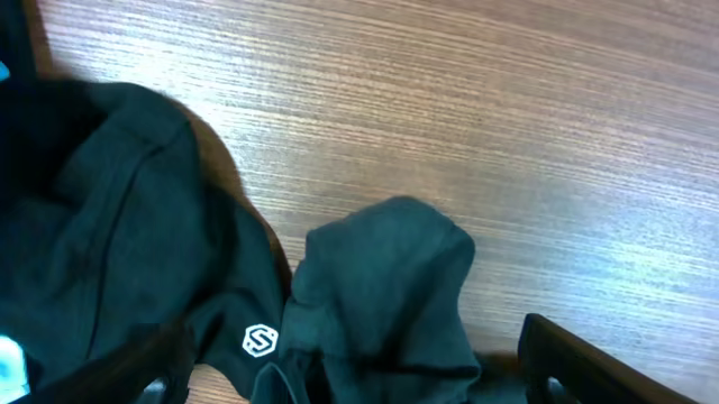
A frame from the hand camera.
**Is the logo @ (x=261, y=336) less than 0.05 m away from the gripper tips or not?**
no

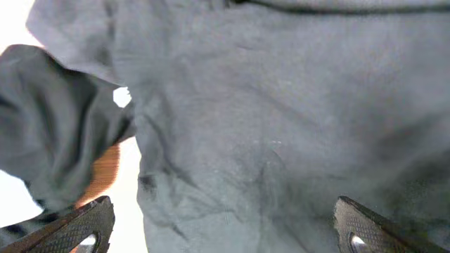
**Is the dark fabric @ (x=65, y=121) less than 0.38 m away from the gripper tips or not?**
yes

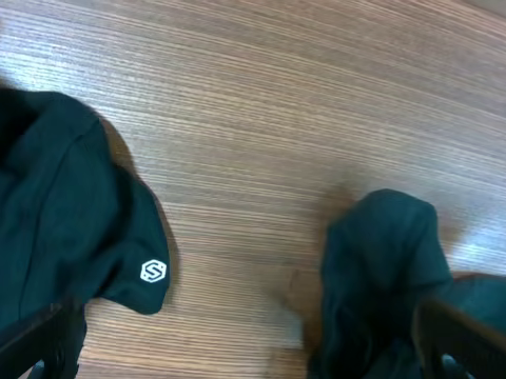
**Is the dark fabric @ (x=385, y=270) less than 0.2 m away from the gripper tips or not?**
no

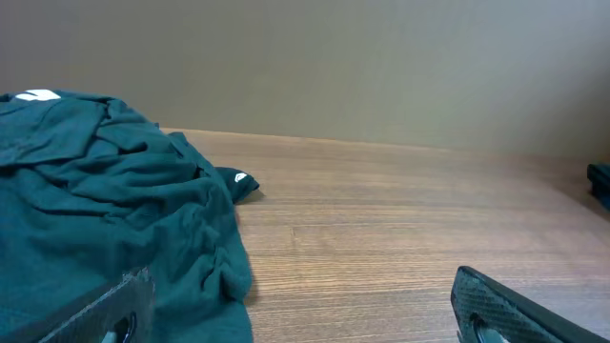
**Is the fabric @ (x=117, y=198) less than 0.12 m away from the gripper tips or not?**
no

